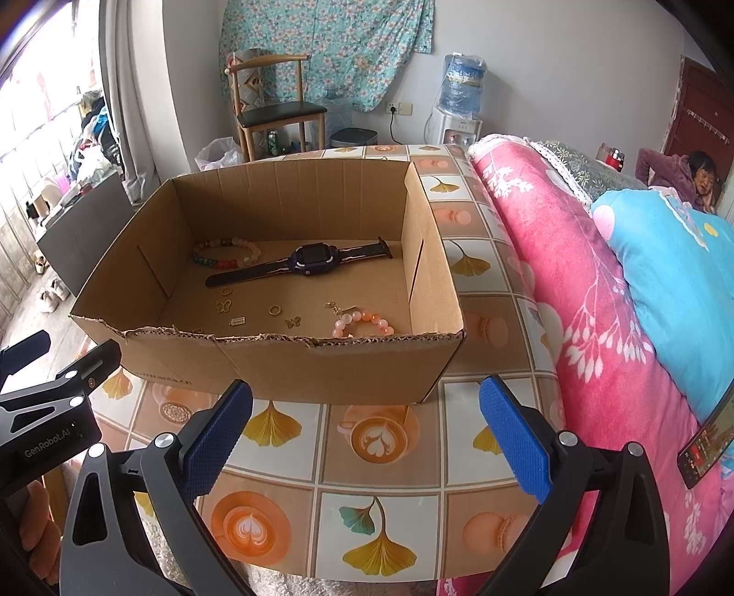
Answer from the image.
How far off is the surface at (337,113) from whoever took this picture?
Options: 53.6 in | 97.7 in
53.6 in
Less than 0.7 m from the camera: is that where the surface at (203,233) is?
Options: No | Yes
Yes
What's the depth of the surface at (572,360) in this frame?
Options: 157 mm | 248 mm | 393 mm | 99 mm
248 mm
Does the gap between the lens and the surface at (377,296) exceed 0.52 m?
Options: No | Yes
No
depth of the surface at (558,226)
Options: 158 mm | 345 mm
345 mm
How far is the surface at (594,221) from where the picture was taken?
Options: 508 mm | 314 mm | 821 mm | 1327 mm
314 mm
